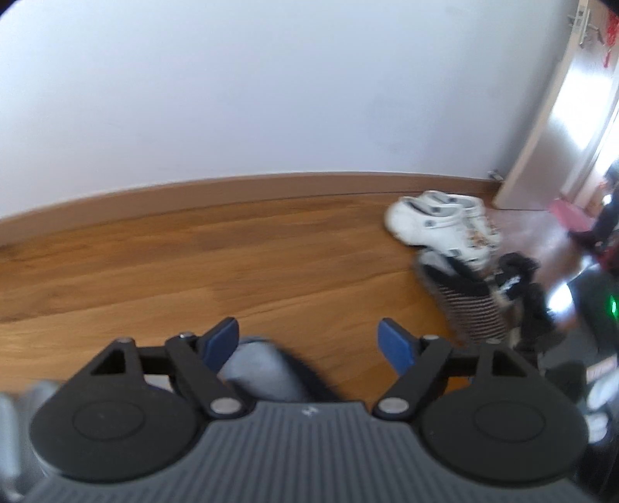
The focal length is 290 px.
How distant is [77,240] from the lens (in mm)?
412

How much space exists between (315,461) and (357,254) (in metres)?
0.528

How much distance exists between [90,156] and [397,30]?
698 millimetres

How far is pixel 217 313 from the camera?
401 millimetres

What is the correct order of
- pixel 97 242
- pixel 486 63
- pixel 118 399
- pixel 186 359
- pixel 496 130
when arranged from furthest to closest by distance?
pixel 496 130, pixel 486 63, pixel 97 242, pixel 186 359, pixel 118 399

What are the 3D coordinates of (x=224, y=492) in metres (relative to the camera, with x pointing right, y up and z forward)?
(-0.015, -0.040, 0.036)

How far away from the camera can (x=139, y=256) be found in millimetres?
431

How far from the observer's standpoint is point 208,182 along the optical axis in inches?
21.37

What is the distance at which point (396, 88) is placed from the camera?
596 mm

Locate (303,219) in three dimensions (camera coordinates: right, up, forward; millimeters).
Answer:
(-15, 85, 600)

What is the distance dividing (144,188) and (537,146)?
1254 millimetres

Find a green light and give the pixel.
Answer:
[613, 305]

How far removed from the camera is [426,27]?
0.487 m

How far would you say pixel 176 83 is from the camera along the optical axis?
392 millimetres

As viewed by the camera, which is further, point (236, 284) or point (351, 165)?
point (351, 165)

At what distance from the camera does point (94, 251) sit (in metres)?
0.409

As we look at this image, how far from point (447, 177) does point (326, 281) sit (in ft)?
2.241

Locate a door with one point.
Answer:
(549, 128)

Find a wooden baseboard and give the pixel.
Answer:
(232,193)

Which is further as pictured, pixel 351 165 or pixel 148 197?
pixel 351 165
